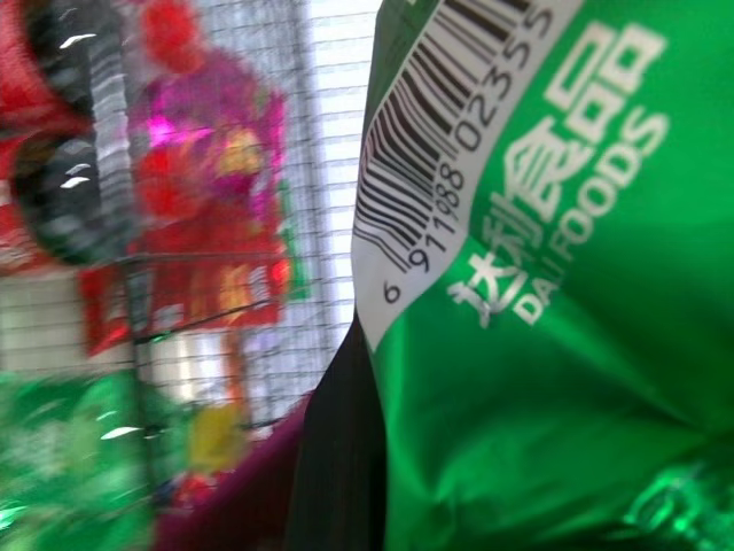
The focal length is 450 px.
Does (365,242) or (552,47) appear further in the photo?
(365,242)

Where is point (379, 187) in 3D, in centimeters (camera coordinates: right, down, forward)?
(0.3, -1.4, 7.1)

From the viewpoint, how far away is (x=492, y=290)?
0.06 metres

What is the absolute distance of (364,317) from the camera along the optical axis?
0.225 feet

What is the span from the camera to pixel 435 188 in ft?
0.21

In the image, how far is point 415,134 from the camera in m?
0.07

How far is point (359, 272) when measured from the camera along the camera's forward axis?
0.07 meters

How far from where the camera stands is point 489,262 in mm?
61

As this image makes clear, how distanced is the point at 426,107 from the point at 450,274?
0.077 ft

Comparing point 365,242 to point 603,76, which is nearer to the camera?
point 603,76

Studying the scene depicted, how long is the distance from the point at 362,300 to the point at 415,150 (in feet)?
0.08

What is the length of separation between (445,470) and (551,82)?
2.00 inches

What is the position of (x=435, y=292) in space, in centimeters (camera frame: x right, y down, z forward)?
(1.0, 0.2, 6.4)

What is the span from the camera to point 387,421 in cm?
6.3

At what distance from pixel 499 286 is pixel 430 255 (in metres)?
0.01

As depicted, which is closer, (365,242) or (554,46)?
(554,46)

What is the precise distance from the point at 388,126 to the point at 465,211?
0.062 feet

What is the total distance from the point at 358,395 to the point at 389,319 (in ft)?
0.04

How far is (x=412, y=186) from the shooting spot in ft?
0.22

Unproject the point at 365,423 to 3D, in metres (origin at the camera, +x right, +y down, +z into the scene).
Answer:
(0.001, 0.021, 0.063)

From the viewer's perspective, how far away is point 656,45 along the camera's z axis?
1.83 inches
